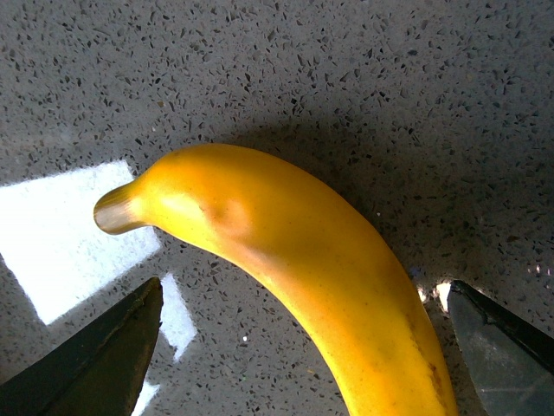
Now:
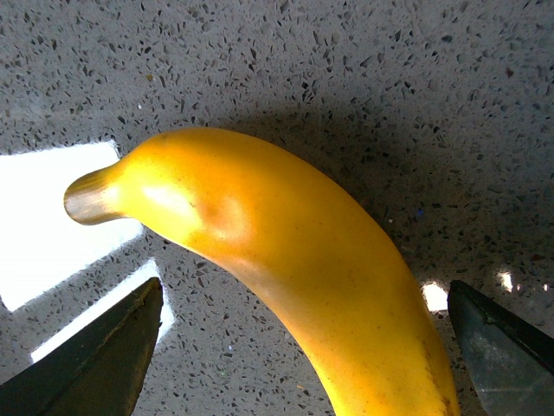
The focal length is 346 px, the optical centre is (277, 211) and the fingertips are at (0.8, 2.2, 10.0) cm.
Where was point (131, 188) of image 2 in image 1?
[150, 199]
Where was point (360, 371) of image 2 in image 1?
[354, 343]
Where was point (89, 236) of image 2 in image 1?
[116, 245]
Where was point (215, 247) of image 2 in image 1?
[224, 244]
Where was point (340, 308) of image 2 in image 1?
[332, 289]
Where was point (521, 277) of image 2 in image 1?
[500, 257]
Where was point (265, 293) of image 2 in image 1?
[268, 280]
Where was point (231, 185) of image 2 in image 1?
[233, 190]
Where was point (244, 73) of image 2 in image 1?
[241, 94]
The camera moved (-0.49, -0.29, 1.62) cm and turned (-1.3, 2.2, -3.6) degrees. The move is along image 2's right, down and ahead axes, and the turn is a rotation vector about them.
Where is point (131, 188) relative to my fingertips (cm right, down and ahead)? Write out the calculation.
Same point in image 1: (150, 199)
Lens distortion: small
With the camera's turn undone = (150, 199) rotated by (1.3, -2.2, 3.6) degrees = (136, 182)
Parallax in y = 182 − 188 = -6 px, too small to triangulate
Depth by eye ≈ 9.3 cm
Right of the camera = (x − centre x) × depth / focal length = (131 − 277) × 9.3 / 346 = -3.9 cm
Down from the camera = (y − centre y) × depth / focal length = (188 − 211) × 9.3 / 346 = -0.6 cm
Offset = (right, down, depth) − fingertips = (-3.9, -0.6, 9.3) − (0.8, 2.2, 10.0) = (-4.7, -2.8, -0.7) cm
Is that point where the fingertips would close? no
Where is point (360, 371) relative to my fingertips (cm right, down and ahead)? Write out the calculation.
Same point in image 1: (354, 343)
Lens distortion: small
With the camera's turn undone = (354, 343) rotated by (1.3, -2.2, 3.6) degrees = (332, 337)
Parallax in y = 337 − 371 = -34 px
Pixels from centre = 337 − 211 = 126 px
Depth = (focal length × move down − pixels from centre × move ahead) / parallax = (346 × (-0.29) − 126 × 1.62) / (-34) = (-100.34 − 204.12) / (-34) = -304.46 / (-34) = 9.0 cm
Right of the camera = (x − centre x) × depth / focal length = (360 − 277) × 9.0 / 346 = 2.2 cm
Down from the camera = (y − centre y) × depth / focal length = (371 − 211) × 9.0 / 346 = 4.2 cm
Offset = (right, down, depth) − fingertips = (2.2, 4.2, 9.0) − (0.8, 2.2, 10.0) = (1.4, 2.0, -1.0) cm
Is that point where the fingertips would close? maybe
